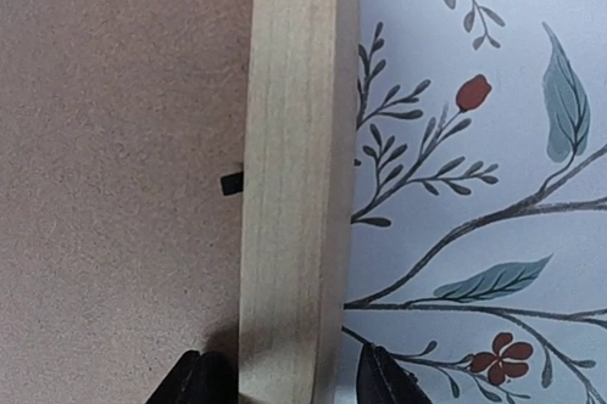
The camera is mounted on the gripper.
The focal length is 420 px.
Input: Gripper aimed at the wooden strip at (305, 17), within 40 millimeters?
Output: nope
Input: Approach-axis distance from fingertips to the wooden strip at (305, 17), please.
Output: That'd be 2.2 centimeters.
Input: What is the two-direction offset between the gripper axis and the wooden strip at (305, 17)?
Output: It's 0.4 centimeters right and 7.8 centimeters up in the gripper's frame.
